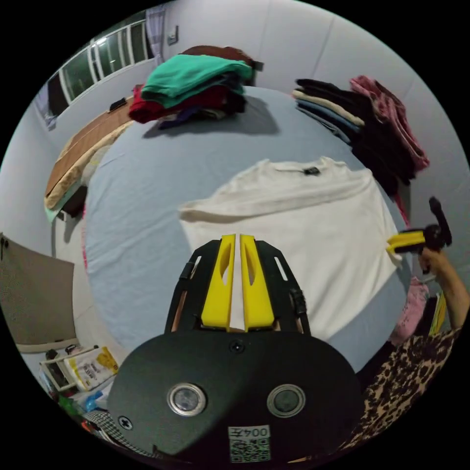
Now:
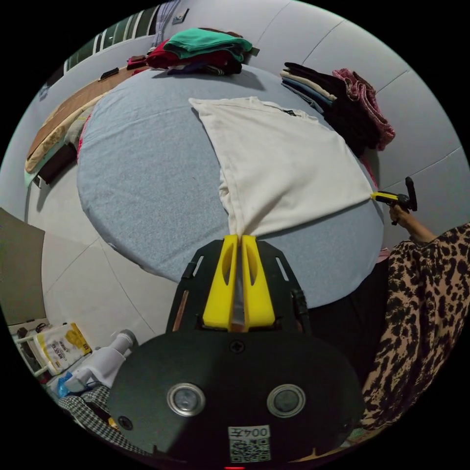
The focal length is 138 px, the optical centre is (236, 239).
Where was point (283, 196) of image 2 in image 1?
hidden
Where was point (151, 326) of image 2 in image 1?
hidden
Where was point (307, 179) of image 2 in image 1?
[321, 306]
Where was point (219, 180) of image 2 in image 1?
hidden
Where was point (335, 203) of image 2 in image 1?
[350, 316]
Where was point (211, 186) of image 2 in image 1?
hidden
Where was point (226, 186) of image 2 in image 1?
hidden
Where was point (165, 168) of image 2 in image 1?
hidden
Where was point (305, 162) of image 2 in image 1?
[324, 277]
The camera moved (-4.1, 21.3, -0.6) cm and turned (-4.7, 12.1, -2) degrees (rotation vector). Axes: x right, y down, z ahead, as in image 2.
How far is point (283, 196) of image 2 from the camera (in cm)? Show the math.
In image 1: hidden, so can't triangulate
Depth ≈ 19.8 cm
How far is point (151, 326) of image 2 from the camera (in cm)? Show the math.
In image 1: hidden, so can't triangulate
Depth ≈ 73.4 cm
